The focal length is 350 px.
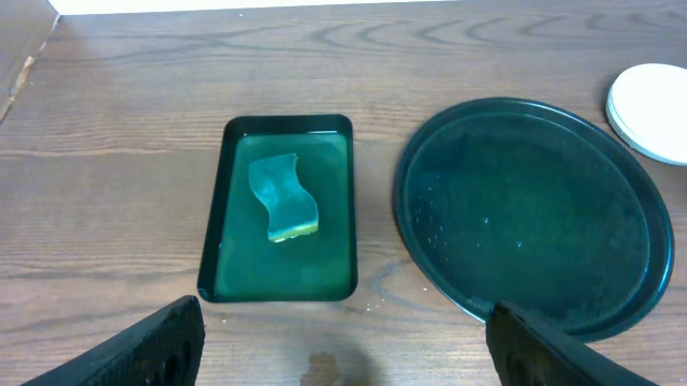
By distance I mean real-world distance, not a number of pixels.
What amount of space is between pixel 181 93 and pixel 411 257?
0.466m

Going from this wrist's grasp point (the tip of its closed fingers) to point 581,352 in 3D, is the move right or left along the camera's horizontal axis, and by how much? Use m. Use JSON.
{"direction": "right", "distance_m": 0.045}

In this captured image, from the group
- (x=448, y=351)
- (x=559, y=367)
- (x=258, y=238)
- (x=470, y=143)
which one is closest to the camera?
(x=559, y=367)

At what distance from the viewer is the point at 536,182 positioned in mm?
498

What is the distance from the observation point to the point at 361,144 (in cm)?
53.8

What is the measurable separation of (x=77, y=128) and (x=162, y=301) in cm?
34.4

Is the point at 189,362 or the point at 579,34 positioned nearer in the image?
the point at 189,362

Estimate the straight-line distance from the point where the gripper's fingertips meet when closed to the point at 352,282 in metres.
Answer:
0.348

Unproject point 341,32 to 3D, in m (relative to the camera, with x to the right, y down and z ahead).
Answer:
(-0.008, -0.305, 0.659)

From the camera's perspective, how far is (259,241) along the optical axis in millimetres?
460

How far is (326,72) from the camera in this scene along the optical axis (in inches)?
24.06

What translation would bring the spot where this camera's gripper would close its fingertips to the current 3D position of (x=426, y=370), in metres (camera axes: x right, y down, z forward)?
(0.092, 0.167, 0.296)

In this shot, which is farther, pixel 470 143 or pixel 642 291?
pixel 470 143

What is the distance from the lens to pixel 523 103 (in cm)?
54.8

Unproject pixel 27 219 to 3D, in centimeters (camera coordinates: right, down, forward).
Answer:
(-44.6, 3.7, 48.3)

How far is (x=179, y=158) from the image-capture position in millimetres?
530

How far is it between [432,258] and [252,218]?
244 mm

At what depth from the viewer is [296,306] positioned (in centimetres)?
42.6

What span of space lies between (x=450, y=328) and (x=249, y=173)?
1.069 ft

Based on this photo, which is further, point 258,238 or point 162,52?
point 162,52

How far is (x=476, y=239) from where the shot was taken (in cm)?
45.8

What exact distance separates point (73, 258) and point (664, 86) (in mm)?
927

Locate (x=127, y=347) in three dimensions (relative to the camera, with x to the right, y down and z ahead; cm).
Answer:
(-4.1, 2.9, 6.5)

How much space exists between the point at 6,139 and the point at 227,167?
0.375m

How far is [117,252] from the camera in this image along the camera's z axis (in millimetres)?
459

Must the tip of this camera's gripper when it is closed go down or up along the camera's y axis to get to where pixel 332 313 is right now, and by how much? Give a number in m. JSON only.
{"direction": "down", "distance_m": 0.112}

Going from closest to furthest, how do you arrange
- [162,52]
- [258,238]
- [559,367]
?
[559,367]
[258,238]
[162,52]
